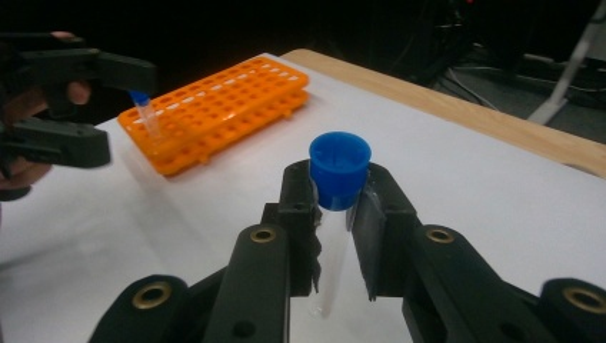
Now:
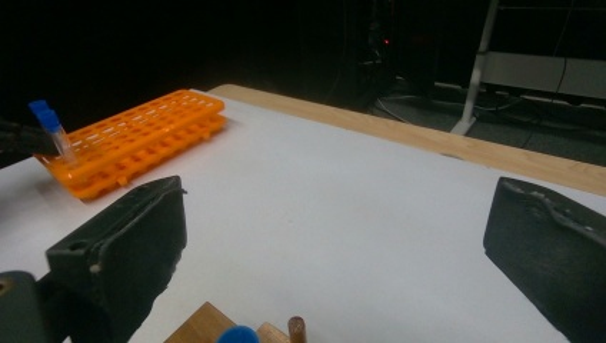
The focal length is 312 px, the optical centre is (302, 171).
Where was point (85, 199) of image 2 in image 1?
[167, 175]
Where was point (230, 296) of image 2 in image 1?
[326, 316]
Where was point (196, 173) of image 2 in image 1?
[281, 156]
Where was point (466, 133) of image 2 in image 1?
[553, 119]
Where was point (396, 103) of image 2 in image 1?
[470, 75]
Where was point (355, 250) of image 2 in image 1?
hidden
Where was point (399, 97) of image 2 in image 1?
[474, 68]
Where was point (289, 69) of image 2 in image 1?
[356, 29]
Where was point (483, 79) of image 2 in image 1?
[590, 54]
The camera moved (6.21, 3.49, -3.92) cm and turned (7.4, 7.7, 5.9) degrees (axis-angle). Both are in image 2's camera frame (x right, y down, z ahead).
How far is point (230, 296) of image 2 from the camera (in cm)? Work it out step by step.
Same point in image 1: (326, 316)
Lens distortion: small
Corrected for the turn = (326, 316) rotated by (-7.4, -7.7, -5.9) degrees = (302, 366)
Parallax in x = 302 - 230 = 72 px
Pixels from centre = 302 - 302 = 0 px
Depth = (focal length * move right - pixels from centre * move ahead) / parallax = (312 * 6.21 - 0 * (-3.92)) / 72 = (1937.52 - 0) / 72 = 1937.52 / 72 = 26.9 cm
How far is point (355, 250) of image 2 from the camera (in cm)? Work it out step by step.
Same point in image 1: hidden, so can't triangulate
Estimated depth ~ 29.4 cm
